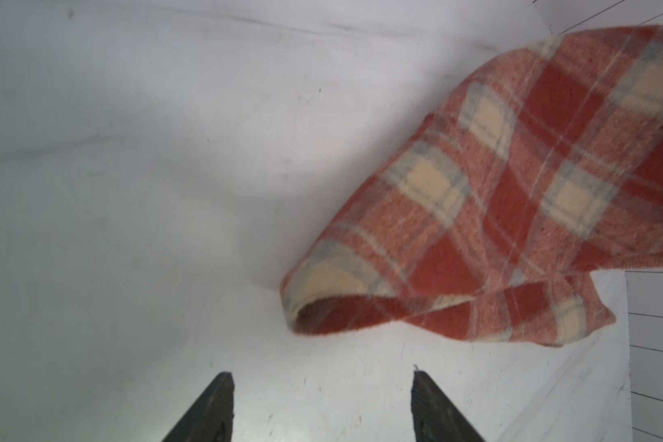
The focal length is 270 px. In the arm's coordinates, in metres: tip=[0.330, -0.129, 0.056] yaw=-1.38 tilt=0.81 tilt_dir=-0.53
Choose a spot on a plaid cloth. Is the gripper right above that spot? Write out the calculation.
Plaid cloth: at (536, 185)
Spot straight below the gripper: (263, 351)
Error right in the picture ≈ 0.189 m
Error up in the picture ≈ 0.090 m
Picture right, in the arm's axes = (cos(yaw), sin(yaw)) = (cos(-1.38), sin(-1.38)) = (0.190, -0.982)
Picture up, in the arm's axes = (-sin(yaw), cos(yaw)) = (0.982, 0.190)
Move = error right × picture right + error up × picture up = 0.189 × (0.190, -0.982) + 0.090 × (0.982, 0.190) = (0.124, -0.168) m
New position = tip + move = (0.330, -0.129) + (0.124, -0.168) = (0.454, -0.297) m
Distance to move = √(0.124² + (-0.168)²) = 0.209 m
Lined up (within 0.02 m)? 0.209 ≥ 0.02, so no
